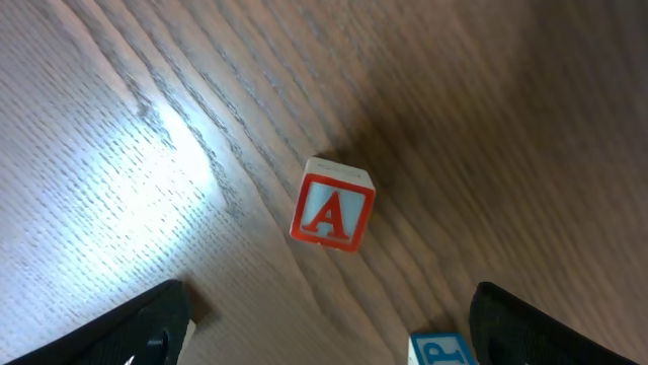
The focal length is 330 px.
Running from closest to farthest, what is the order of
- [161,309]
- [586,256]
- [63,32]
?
[161,309] < [63,32] < [586,256]

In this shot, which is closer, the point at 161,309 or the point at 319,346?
the point at 161,309

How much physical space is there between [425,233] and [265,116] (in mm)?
100

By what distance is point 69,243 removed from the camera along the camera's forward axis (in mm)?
173

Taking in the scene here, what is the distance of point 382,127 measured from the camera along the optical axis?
15.6 centimetres

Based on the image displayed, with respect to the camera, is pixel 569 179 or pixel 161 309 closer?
pixel 161 309

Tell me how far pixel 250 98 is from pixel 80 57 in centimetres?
7.8

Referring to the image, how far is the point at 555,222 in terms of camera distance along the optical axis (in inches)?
6.70

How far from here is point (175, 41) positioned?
145 mm

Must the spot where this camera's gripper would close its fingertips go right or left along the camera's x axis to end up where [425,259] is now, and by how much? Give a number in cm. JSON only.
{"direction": "right", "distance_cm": 5.4}

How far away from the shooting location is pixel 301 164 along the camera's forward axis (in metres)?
0.16

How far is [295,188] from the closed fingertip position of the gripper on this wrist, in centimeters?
7.7

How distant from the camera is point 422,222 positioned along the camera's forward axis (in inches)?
6.68

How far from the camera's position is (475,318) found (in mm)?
93

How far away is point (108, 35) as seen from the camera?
0.14 metres

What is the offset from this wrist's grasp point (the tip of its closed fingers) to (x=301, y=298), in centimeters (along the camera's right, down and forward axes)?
(-1.3, 3.1, 8.7)

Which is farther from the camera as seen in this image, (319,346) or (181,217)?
(319,346)

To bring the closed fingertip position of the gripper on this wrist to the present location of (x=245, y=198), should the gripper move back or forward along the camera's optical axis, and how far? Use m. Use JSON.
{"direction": "forward", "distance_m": 0.071}

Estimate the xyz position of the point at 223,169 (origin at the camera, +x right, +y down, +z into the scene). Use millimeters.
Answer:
(-50, -6, 161)

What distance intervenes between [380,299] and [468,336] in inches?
2.31

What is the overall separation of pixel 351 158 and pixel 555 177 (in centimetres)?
10.3

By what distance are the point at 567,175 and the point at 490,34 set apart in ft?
0.26

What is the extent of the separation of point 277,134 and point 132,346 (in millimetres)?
106

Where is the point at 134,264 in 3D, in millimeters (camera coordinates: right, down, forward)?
(-104, 44, 177)

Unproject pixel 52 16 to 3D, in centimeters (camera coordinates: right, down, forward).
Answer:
(-11.9, -7.2, 14.2)

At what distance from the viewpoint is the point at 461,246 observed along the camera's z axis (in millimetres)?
174

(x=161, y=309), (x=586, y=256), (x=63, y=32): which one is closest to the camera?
(x=161, y=309)
